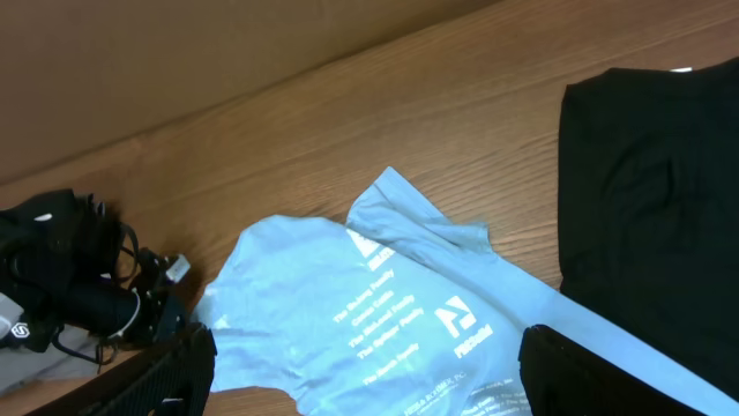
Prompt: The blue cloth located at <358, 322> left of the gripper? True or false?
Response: true

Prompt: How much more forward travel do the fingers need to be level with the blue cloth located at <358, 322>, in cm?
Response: ~32.8 centimetres

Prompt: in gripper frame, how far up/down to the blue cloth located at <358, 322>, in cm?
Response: down by 28.7 centimetres

